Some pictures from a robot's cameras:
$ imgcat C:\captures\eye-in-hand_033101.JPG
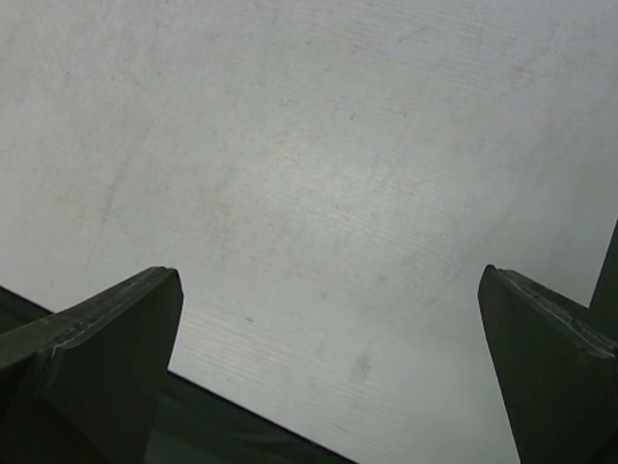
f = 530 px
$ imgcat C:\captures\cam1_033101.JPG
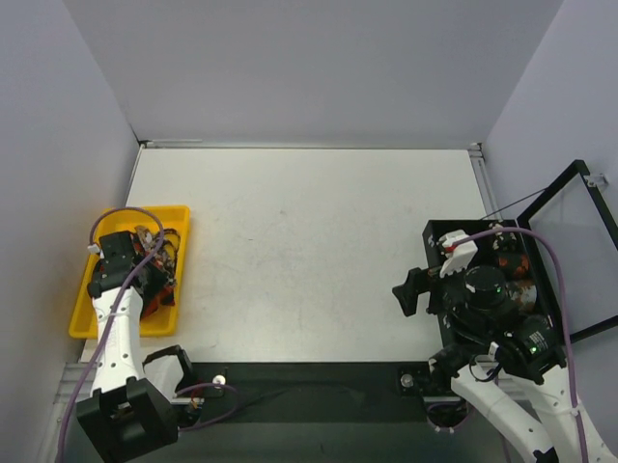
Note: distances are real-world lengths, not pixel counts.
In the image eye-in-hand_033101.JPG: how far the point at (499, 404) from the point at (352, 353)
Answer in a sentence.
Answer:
The distance from the point at (499, 404) to the point at (352, 353) is 9.9 centimetres.
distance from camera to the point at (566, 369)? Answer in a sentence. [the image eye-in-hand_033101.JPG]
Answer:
Relative to the camera, the point at (566, 369) sits at a depth of 9.6 centimetres.
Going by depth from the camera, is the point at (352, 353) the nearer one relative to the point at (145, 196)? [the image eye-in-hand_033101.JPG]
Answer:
Yes.
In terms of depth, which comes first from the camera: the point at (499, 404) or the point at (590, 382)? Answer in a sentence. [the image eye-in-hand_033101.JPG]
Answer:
Between the point at (499, 404) and the point at (590, 382), the one that comes first in depth is the point at (590, 382).
